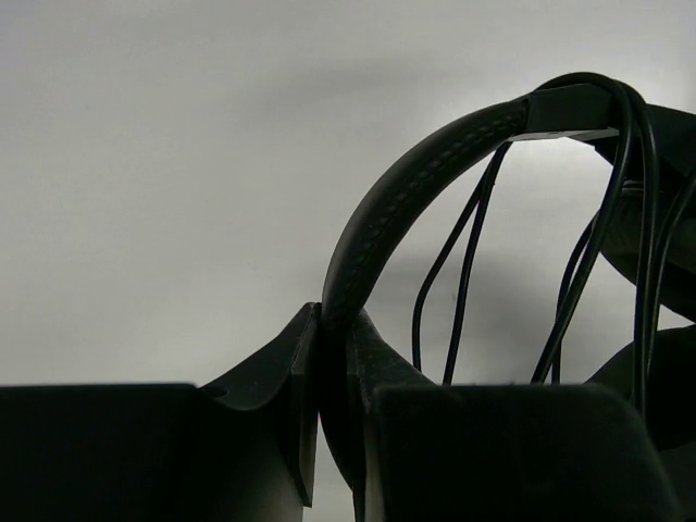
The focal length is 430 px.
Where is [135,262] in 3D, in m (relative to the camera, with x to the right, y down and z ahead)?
(-0.168, -0.004, 0.330)

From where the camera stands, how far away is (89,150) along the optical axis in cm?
33.1

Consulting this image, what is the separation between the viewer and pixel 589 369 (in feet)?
0.94

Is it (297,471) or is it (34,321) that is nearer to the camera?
(297,471)

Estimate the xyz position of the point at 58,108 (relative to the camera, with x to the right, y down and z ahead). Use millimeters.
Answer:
(-232, -126, 334)

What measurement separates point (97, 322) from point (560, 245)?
354mm

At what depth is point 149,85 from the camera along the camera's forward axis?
322 millimetres

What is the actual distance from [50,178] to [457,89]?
321 mm

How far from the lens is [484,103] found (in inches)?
11.44

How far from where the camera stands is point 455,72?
29.2 cm

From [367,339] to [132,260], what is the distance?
286 millimetres

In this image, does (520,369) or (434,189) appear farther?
(520,369)

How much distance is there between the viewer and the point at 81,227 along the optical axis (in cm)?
33.5

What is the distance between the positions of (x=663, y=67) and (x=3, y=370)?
54.4cm

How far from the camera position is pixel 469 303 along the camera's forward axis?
29.7cm

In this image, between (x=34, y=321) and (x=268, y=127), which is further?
(x=34, y=321)

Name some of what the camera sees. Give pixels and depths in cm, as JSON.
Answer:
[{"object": "headphones", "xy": [435, 163], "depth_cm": 10.8}]

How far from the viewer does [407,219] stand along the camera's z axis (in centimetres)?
11.1
